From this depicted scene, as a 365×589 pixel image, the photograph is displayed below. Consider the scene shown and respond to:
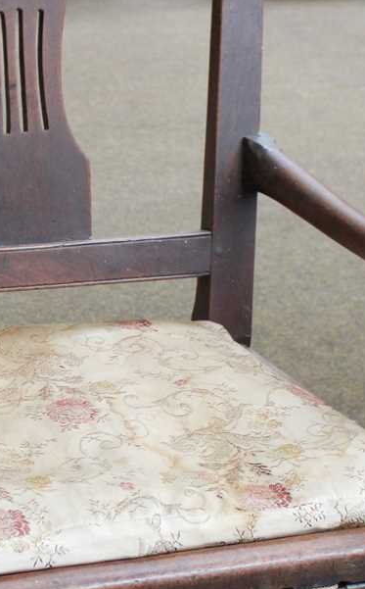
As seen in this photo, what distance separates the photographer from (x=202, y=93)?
3.30 m

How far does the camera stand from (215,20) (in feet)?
4.61

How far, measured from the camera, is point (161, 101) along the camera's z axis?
3237mm

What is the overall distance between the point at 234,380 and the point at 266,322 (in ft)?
3.32

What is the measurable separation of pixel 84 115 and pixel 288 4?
1090mm

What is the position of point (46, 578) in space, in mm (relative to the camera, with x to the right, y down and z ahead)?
(-98, 204, 1050)

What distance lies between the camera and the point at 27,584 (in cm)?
104

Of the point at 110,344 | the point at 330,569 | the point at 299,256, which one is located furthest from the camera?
the point at 299,256

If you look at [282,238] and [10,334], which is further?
[282,238]

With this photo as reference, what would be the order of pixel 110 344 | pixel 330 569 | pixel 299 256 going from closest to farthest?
pixel 330 569 → pixel 110 344 → pixel 299 256

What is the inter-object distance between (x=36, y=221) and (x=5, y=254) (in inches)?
1.8

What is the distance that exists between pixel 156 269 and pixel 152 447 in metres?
0.27

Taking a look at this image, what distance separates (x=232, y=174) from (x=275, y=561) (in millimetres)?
454

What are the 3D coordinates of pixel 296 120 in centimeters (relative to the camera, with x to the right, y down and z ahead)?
(25, -38, 323)

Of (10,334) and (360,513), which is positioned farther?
(10,334)

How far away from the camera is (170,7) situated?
386 cm

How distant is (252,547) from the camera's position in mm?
1111

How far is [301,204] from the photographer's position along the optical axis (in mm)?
1346

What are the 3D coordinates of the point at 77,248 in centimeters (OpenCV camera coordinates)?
(-10, -4, 140)

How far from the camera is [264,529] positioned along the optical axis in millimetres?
1116

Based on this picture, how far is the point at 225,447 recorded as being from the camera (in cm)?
120

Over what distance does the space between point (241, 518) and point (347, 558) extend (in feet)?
0.29

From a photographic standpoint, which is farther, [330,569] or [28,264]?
[28,264]
